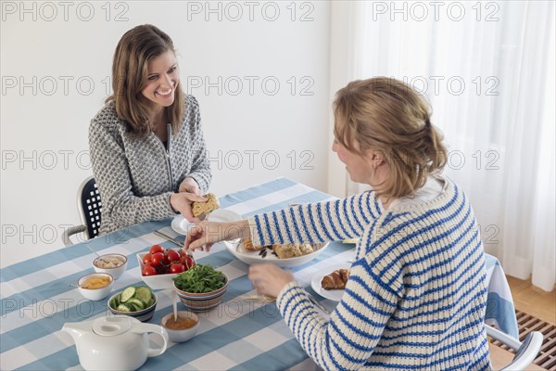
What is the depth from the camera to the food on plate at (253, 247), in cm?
194.5
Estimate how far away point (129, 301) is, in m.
1.636
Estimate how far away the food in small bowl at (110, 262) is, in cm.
184.1
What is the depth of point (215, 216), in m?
2.152
